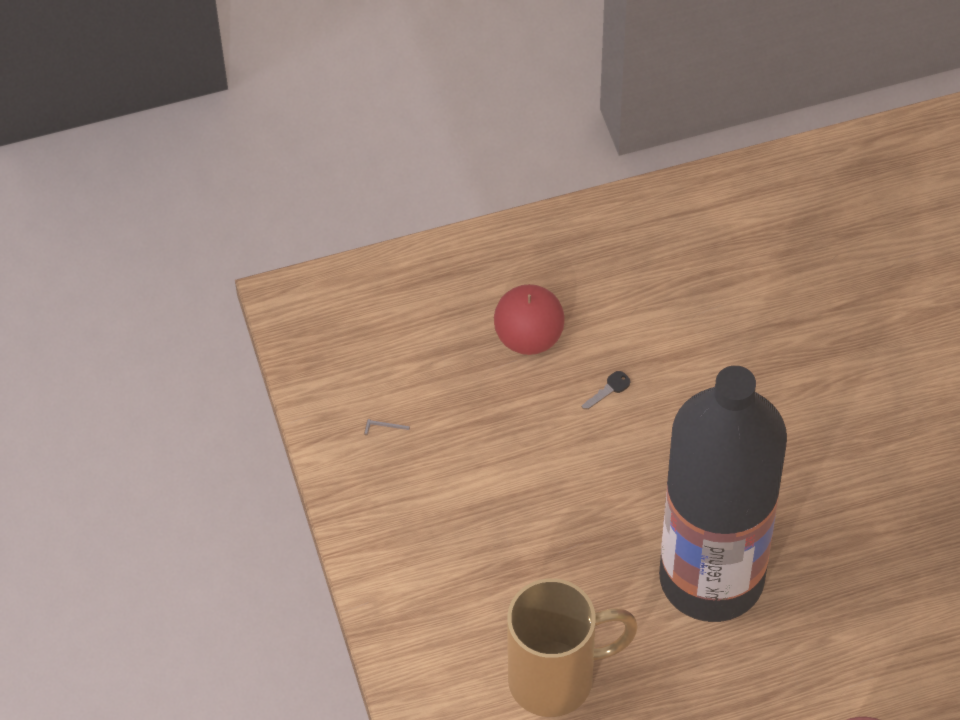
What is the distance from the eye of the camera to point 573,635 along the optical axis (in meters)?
2.383

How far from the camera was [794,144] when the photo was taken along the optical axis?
2666mm

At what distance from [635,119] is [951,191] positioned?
113.9 centimetres

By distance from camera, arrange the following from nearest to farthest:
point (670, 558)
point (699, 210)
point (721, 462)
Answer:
1. point (721, 462)
2. point (670, 558)
3. point (699, 210)

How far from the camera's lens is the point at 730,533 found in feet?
7.498

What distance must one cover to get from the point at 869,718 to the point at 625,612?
0.707ft

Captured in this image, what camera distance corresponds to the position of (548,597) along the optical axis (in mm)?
2338

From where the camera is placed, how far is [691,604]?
2.401m

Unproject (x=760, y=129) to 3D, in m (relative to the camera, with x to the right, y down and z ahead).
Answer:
(0.365, -0.300, 3.825)

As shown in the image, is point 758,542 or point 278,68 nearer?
point 758,542

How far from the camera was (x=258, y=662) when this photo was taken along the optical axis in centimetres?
343.8

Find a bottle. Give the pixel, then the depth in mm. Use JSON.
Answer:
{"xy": [721, 498], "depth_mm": 2237}

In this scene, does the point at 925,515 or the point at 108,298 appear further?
the point at 108,298

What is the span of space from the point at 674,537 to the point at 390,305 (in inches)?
15.29

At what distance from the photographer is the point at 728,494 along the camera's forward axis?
2.231m

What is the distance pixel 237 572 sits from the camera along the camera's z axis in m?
3.500

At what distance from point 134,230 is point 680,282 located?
4.336 ft

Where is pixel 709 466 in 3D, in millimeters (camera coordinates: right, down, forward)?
(173, 80, 2215)
